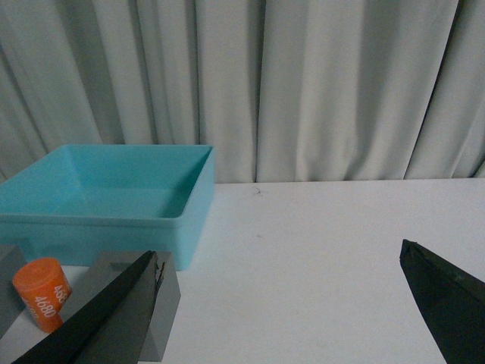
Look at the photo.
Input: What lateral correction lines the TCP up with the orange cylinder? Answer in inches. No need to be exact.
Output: Should be 9 in to the left.
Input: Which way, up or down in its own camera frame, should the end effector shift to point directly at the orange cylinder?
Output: The gripper should go down.
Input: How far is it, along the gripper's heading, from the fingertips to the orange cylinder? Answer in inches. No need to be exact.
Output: Something like 6 in.
